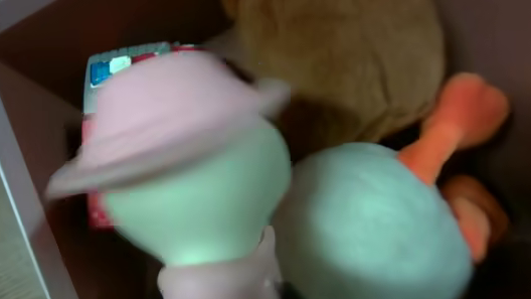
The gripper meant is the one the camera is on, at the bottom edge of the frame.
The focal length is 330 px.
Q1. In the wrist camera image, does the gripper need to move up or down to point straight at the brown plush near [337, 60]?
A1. up

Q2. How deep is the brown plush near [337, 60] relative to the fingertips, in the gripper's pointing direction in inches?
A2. 2.1

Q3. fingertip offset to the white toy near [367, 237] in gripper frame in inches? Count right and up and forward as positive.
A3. (1.8, 0.4, 0.7)

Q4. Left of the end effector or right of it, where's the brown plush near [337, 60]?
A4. right

